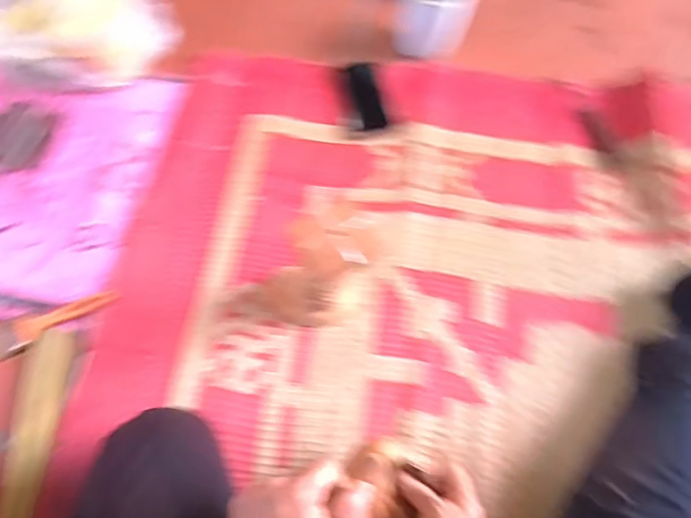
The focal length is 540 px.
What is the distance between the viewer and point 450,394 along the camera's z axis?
656mm

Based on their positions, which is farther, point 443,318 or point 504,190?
point 504,190

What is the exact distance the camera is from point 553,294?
2.407 feet

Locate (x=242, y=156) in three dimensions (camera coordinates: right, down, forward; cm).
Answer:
(-15.2, -14.5, 78.9)

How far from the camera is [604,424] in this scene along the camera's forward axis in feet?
2.065

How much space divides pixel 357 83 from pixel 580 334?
48.4 centimetres

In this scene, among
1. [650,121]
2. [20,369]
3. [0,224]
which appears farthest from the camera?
[650,121]

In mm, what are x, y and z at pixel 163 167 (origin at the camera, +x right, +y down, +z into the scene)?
(-263, -129, 765)

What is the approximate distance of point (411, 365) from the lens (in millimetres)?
667

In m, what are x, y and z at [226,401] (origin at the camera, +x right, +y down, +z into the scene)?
(-0.141, 0.170, 0.614)

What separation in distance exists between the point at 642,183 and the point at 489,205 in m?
0.198

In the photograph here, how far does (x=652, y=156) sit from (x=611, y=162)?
4.7cm

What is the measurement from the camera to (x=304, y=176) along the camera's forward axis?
0.790 m

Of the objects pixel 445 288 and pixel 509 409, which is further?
pixel 445 288

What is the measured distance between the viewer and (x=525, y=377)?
2.190 ft

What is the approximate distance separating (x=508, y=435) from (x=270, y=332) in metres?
0.298

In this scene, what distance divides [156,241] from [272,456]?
0.324m

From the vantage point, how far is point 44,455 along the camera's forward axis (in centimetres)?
55.0

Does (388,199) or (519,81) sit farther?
(519,81)

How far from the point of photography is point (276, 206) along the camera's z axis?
0.755m

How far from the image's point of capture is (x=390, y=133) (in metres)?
0.852

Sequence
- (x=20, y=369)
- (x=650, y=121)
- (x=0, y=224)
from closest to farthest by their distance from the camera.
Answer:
1. (x=20, y=369)
2. (x=0, y=224)
3. (x=650, y=121)

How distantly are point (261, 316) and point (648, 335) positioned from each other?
1.513 feet
